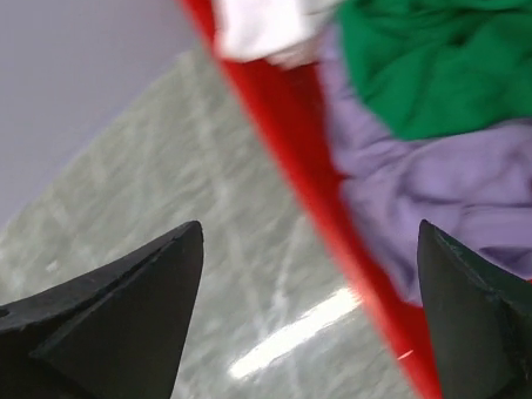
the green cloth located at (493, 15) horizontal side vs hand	Right.
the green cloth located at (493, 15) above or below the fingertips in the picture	Above.
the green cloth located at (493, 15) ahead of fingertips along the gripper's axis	6.7 in.
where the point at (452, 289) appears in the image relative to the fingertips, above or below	Below.
